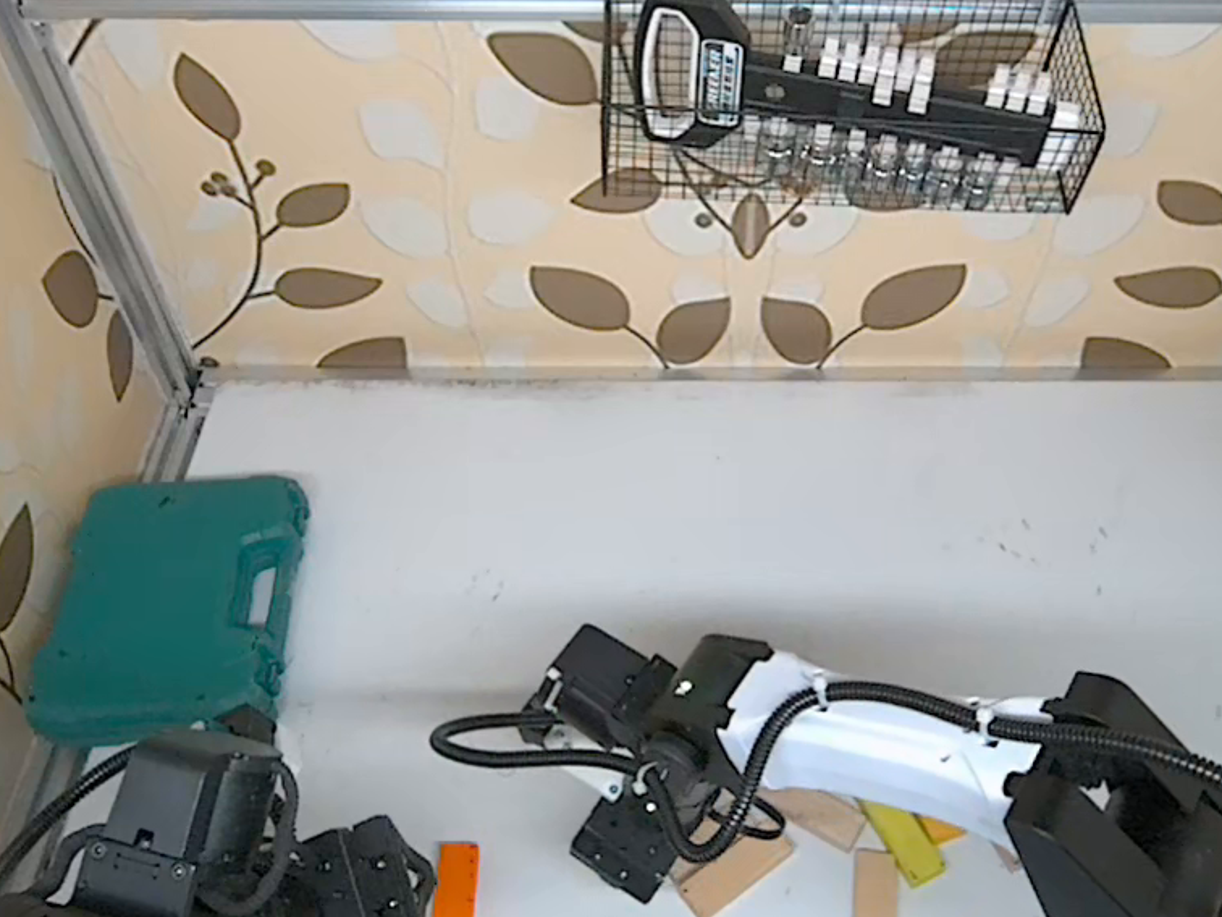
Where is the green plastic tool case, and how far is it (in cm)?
(172, 608), 100.1 cm
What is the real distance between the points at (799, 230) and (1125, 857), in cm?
73.5
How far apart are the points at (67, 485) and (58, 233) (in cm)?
22.9
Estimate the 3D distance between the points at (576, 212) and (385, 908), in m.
0.687
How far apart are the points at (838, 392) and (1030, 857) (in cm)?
76.6
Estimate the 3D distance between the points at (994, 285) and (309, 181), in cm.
66.3
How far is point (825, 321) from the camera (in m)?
1.219
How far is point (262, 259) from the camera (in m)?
1.156
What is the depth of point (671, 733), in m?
0.670
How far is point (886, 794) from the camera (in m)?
0.595
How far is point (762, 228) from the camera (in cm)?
112.6
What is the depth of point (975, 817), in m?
0.544
